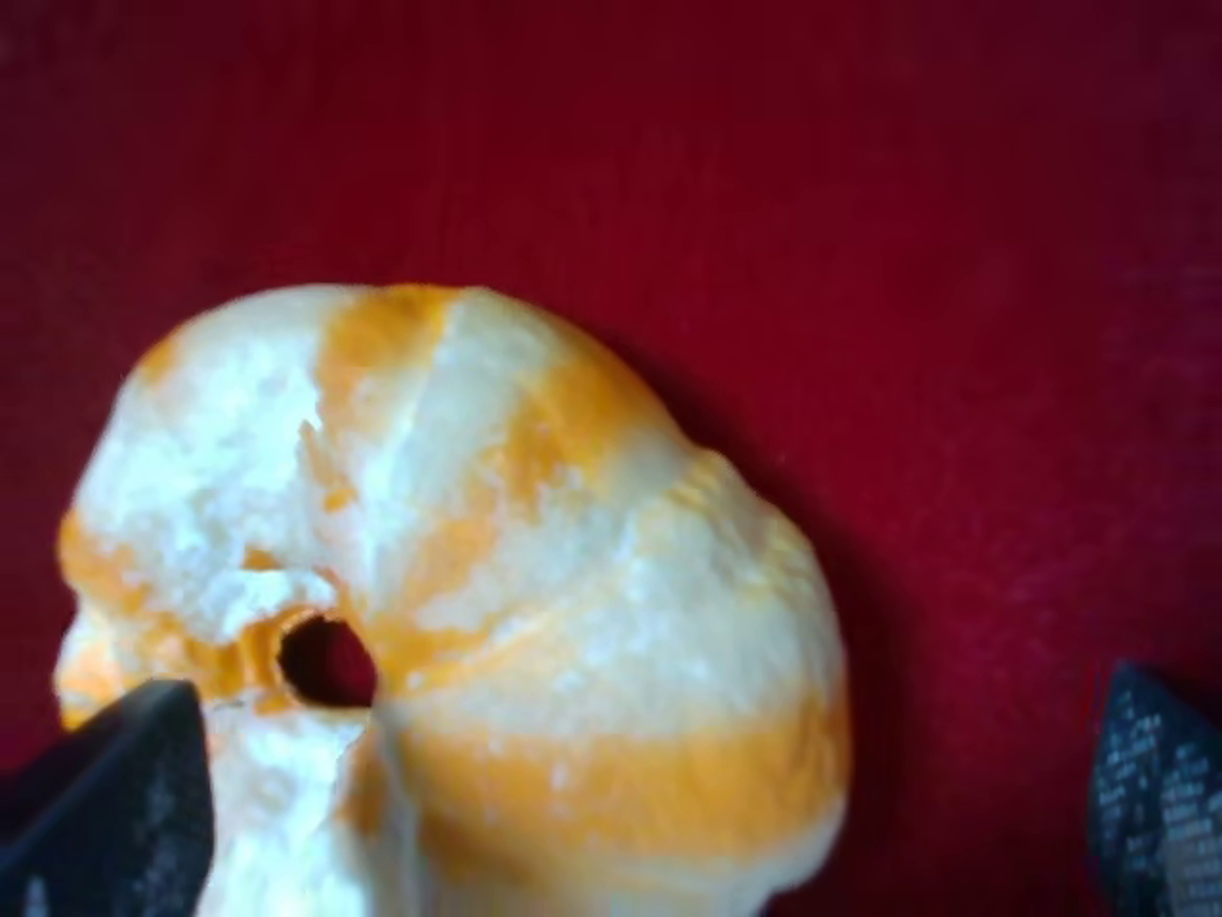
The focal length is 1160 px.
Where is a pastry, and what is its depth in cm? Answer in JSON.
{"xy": [518, 612], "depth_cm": 12.8}
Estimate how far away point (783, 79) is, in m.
0.17
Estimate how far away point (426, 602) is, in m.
0.13
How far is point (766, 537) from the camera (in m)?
0.14
